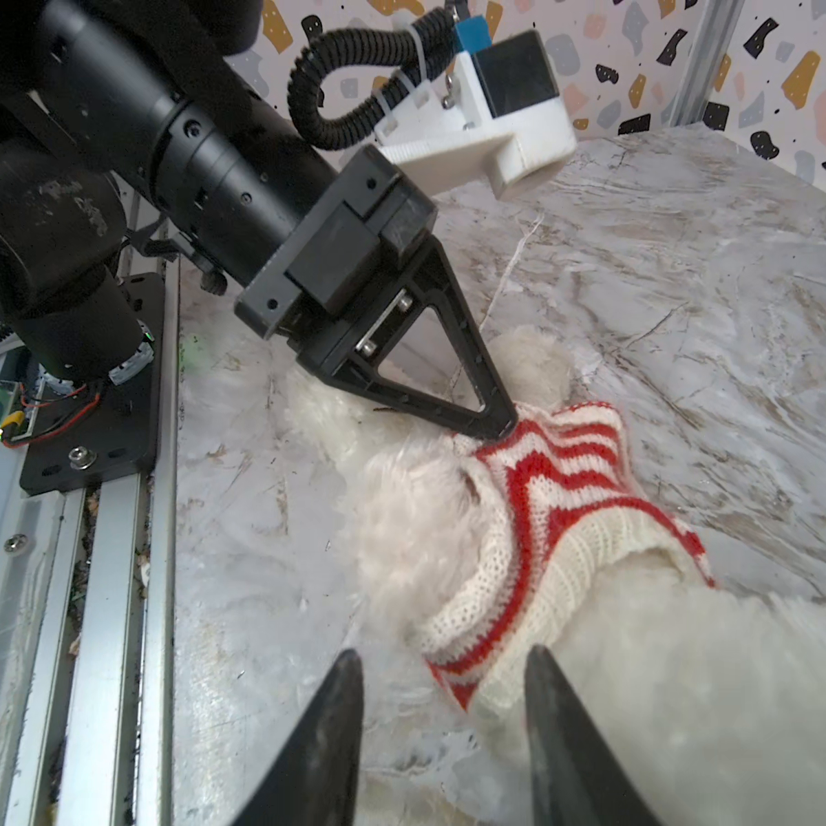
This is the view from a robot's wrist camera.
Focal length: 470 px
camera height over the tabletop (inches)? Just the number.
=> 9.4
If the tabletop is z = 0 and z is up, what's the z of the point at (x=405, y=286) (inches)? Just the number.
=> 5.5
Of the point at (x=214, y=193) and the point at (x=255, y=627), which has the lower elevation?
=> point at (x=255, y=627)
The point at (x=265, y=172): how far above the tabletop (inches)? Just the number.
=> 6.7
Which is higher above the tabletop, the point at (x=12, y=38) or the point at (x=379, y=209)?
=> point at (x=12, y=38)
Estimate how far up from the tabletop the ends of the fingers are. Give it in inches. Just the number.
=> 5.3
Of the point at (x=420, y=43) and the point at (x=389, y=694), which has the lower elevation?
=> point at (x=389, y=694)
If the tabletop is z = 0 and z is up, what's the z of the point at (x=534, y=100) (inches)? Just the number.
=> 7.1
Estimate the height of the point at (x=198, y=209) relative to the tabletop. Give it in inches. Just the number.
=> 6.3
